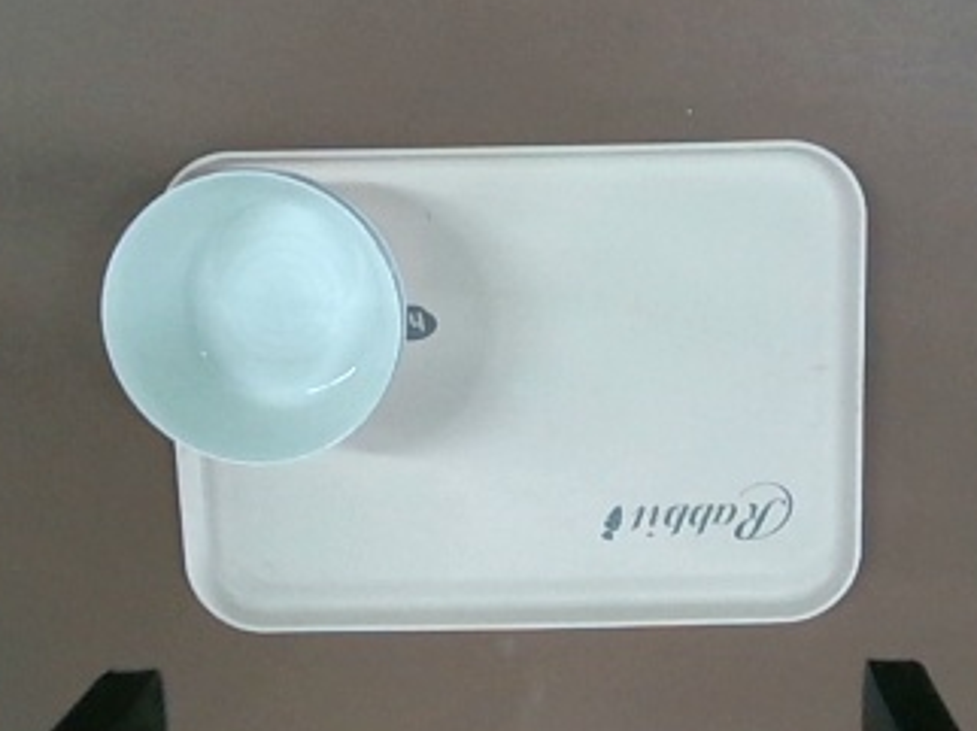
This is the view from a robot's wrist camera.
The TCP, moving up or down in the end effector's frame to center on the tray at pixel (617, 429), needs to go 5.3 cm down.
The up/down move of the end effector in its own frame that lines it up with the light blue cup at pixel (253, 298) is 0.9 cm up.
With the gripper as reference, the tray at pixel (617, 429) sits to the right.
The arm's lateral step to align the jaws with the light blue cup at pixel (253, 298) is 13.7 cm left.
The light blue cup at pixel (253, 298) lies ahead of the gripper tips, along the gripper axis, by 34.2 cm.
